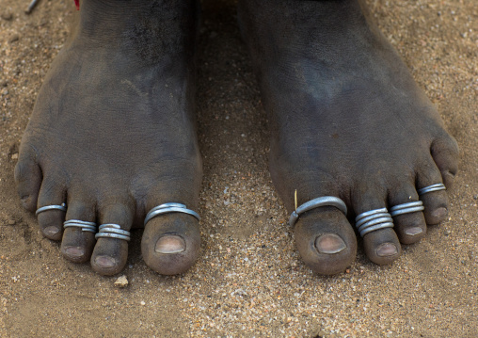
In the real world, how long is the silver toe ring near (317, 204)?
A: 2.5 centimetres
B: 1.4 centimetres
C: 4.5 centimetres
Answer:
A
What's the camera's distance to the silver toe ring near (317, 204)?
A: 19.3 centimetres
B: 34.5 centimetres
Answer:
B
